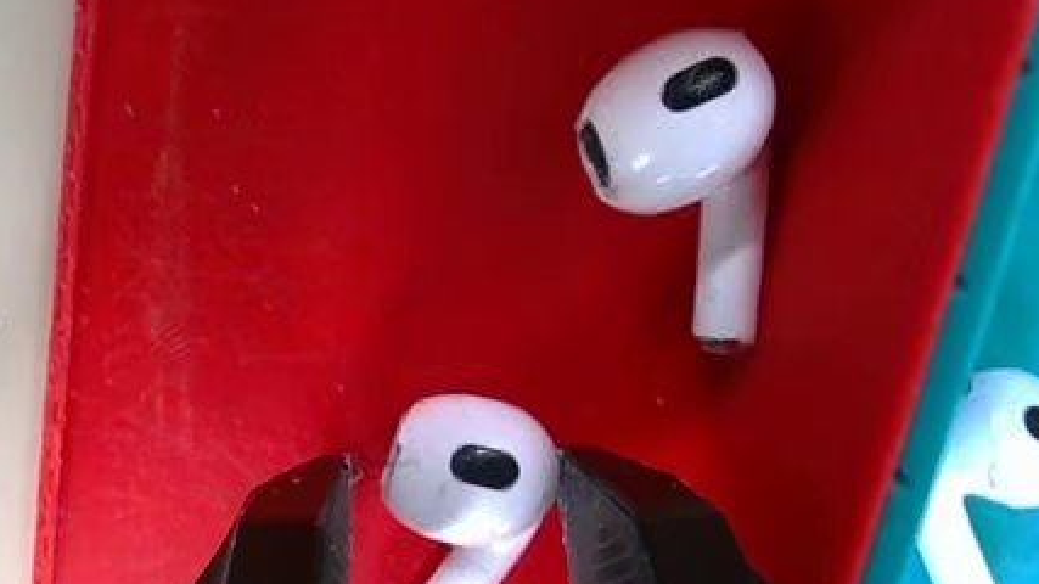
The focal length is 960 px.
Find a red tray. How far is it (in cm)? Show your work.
Location: (351, 23)
Edges: (51, 353), (905, 416)
Size in pixels = sqrt((905 - 51)^2 + (416 - 353)^2) = 856 px
Actual size: about 8.5 cm
Depth = focal length * actual size / size in pixels = 960 * 8.5 / 856 = 9.5 cm
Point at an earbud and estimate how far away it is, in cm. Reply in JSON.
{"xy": [468, 480], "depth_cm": 10.0}
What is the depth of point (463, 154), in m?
0.103
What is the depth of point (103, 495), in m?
0.111
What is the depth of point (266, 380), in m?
0.108
